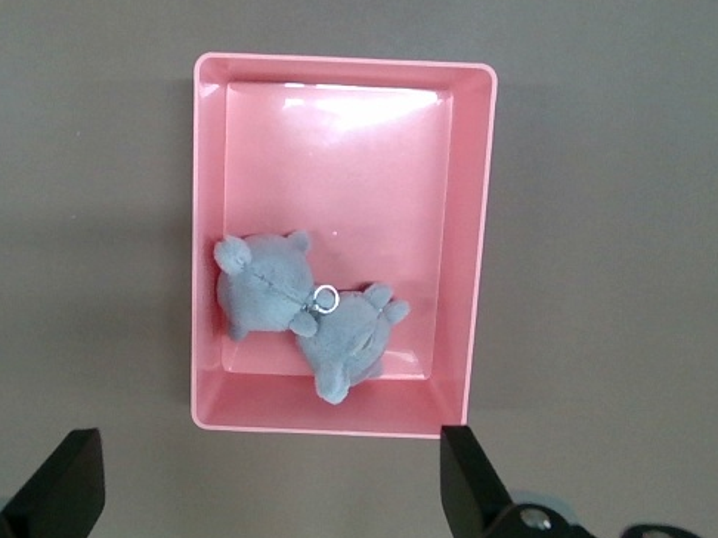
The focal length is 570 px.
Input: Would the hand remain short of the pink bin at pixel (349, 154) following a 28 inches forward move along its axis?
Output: no
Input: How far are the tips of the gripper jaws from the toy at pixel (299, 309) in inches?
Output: I'd put it at 14.2 inches.
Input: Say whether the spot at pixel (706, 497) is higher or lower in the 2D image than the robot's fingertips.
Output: In the 2D image, the spot at pixel (706, 497) appears lower than the robot's fingertips.
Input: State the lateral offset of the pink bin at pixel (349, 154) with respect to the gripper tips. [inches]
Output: Roughly 2.1 inches right for the pink bin at pixel (349, 154).
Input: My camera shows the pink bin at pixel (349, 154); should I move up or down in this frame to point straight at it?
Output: Shift up, then it points at the pink bin at pixel (349, 154).
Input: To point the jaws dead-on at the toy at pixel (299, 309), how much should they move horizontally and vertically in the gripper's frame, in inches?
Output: To line the gripper up with the toy at pixel (299, 309) in its own frame, it should move 0.2 inches right and 2.2 inches down.
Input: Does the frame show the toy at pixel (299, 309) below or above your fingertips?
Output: The toy at pixel (299, 309) appears above the fingertips in the frame.
